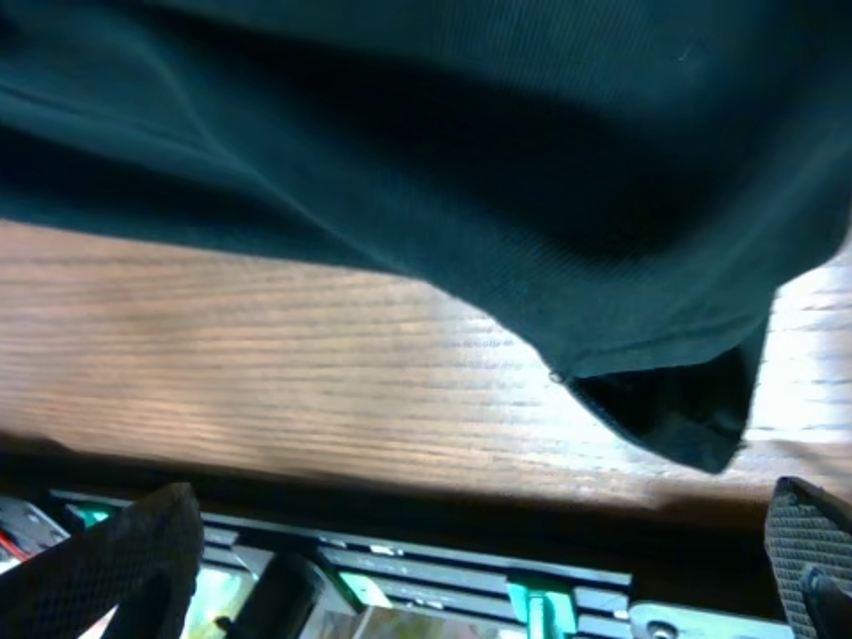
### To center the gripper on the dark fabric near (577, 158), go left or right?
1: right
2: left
1: right

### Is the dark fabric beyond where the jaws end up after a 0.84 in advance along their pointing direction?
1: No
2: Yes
2: Yes

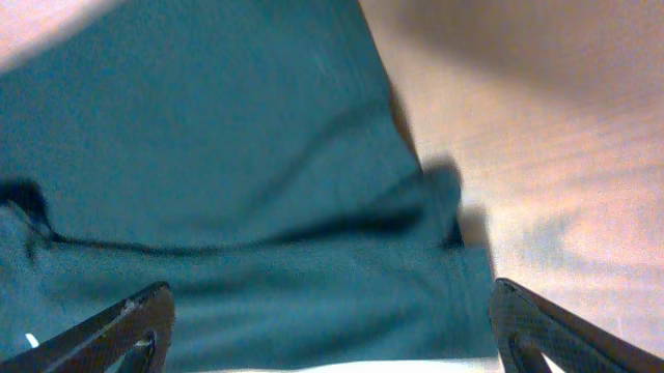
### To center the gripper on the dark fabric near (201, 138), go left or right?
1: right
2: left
2: left

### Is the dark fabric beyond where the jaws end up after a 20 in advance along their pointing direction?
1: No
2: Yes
1: No

